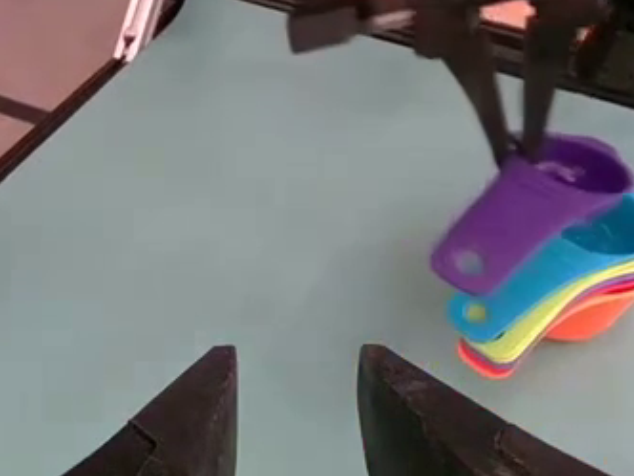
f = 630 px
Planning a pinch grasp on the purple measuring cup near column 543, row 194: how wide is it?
37 mm
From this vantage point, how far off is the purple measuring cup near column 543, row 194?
275 mm
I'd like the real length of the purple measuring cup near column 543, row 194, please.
104 mm
